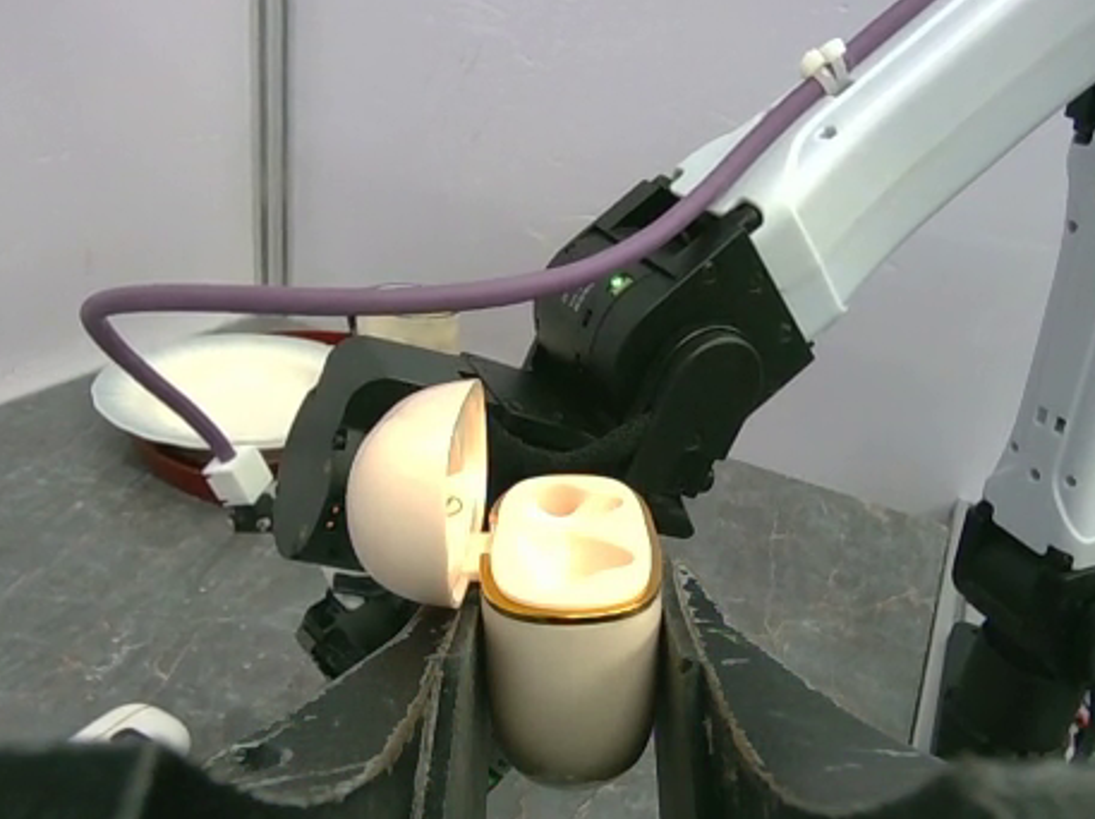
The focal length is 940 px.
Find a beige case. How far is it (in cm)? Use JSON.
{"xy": [566, 556], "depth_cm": 11.9}
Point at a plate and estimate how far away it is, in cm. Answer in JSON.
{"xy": [252, 381], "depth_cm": 76.6}
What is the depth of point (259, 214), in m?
0.972
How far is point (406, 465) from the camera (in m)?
0.117
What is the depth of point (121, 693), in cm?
47.8
